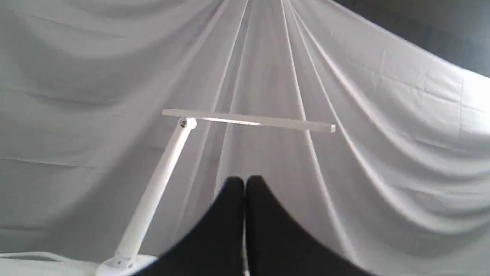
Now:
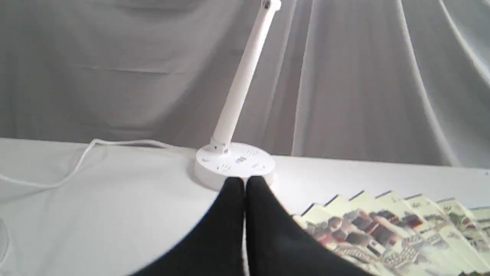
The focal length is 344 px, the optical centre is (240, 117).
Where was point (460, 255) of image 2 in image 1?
out of view
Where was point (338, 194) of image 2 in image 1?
out of view
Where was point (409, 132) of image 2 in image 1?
[316, 234]
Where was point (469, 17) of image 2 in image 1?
[360, 132]
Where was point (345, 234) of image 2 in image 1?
out of view
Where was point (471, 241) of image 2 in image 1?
out of view
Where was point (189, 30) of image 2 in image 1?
[107, 124]
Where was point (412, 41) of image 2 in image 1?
[316, 150]
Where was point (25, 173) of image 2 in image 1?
out of view
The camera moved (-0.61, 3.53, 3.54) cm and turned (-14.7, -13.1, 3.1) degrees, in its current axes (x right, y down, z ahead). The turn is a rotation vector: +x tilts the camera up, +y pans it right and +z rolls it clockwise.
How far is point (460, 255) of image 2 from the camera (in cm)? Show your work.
Same point in image 1: out of view, so can't triangulate
Estimated depth ≈ 45.6 cm
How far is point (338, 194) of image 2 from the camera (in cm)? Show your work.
Same point in image 1: out of view, so can't triangulate
Estimated depth ≈ 59.4 cm
